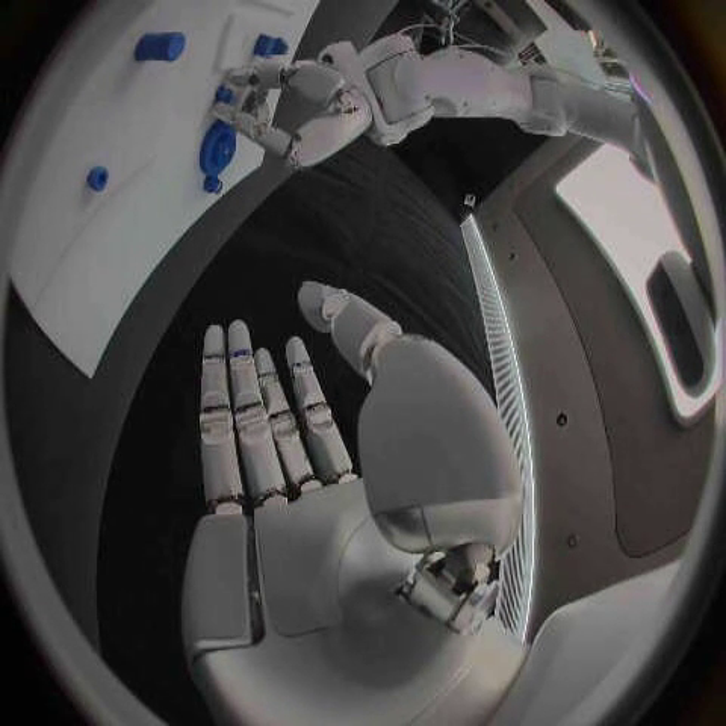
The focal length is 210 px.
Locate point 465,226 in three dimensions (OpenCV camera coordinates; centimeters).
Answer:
(170.8, -172.5, 267.8)

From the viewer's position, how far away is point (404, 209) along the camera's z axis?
160.9 cm

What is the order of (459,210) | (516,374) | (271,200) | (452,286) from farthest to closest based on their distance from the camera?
(459,210) → (452,286) → (516,374) → (271,200)

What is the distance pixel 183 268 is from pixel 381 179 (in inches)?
74.77

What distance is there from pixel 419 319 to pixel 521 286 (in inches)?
50.02

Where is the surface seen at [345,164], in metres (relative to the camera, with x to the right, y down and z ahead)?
(-0.091, -1.258, 1.318)

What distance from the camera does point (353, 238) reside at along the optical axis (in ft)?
3.563

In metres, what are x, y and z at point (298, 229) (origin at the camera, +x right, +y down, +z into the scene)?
(-0.285, -0.521, 0.889)

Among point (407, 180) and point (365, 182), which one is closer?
point (365, 182)

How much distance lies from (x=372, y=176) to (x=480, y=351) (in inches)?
60.07

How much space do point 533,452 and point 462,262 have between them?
175.7cm

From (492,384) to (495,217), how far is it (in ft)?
6.297

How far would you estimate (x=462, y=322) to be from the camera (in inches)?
58.51

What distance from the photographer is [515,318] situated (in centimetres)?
148.8

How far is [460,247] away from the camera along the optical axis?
225.6 cm

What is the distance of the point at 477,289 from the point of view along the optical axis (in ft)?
6.741

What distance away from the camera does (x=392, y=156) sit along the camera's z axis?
6.663ft

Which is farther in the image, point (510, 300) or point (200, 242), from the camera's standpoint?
point (510, 300)

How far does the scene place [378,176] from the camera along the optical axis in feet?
5.153

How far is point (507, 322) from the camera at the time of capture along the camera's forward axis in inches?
60.93

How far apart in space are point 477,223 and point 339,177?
228.6 centimetres

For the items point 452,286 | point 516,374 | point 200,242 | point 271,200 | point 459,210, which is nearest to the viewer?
point 200,242

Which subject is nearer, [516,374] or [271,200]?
[271,200]
